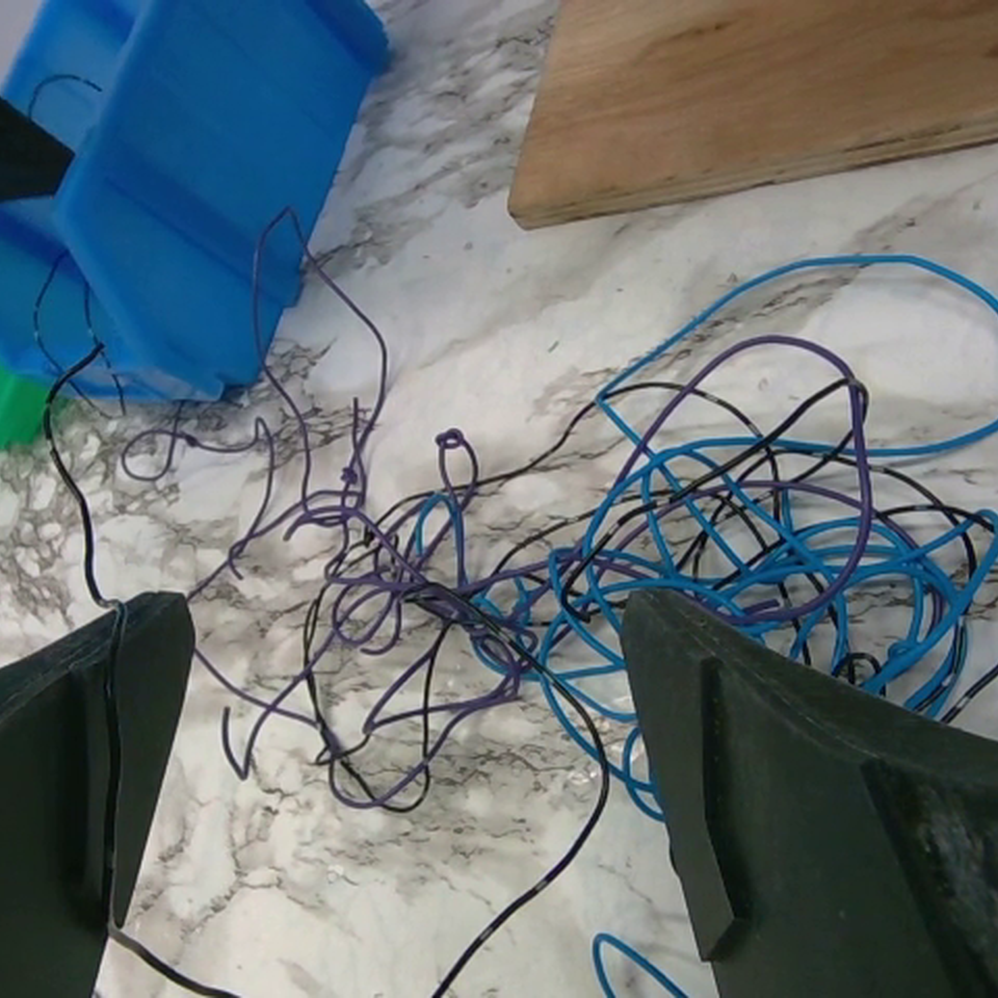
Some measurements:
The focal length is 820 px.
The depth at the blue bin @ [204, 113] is 34 centimeters.
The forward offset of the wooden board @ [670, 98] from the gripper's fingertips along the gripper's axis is 20 centimeters.
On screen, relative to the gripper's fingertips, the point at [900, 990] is lower.
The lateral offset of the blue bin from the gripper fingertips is 9 centimeters left.
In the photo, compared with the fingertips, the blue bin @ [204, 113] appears higher.
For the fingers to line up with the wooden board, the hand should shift 9 centimeters right.
